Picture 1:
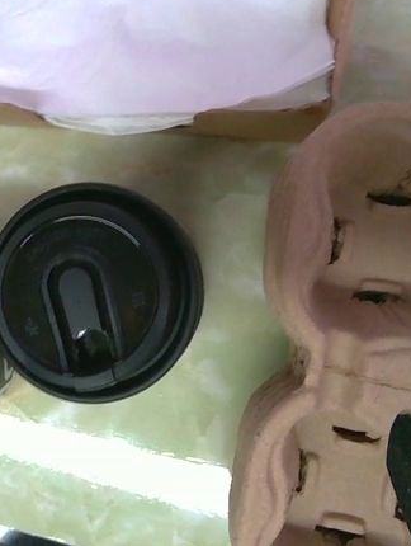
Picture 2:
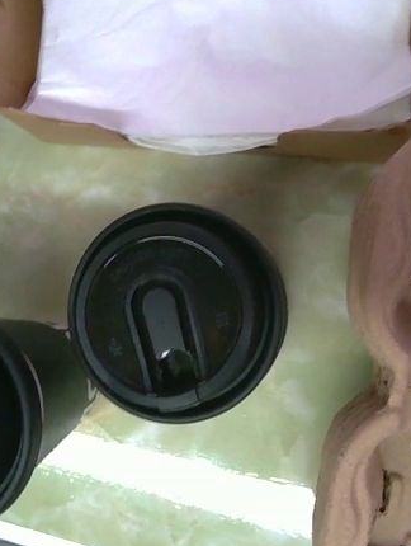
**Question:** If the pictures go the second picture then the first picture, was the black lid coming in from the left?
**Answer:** No

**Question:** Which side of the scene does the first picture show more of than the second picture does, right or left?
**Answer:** Right

